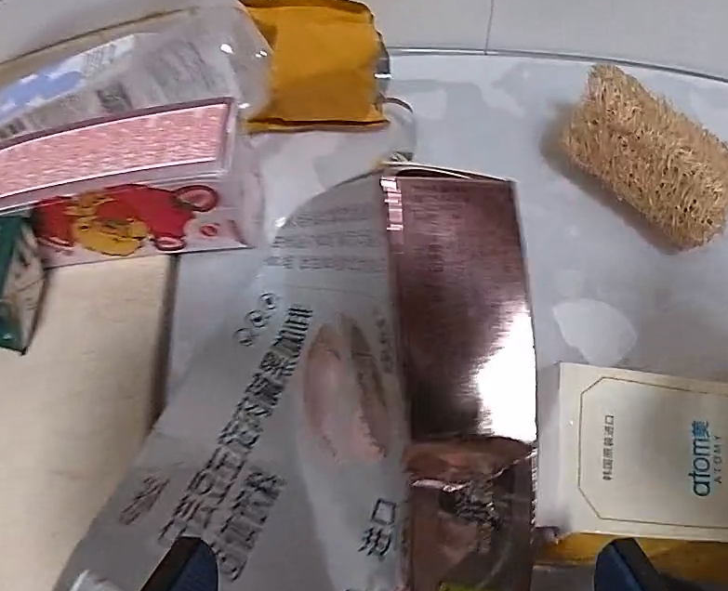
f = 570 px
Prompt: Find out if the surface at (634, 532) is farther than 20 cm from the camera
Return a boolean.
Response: False

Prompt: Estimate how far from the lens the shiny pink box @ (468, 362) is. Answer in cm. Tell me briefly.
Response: It's 12.8 cm away.

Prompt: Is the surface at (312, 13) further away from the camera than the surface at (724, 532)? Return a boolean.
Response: True

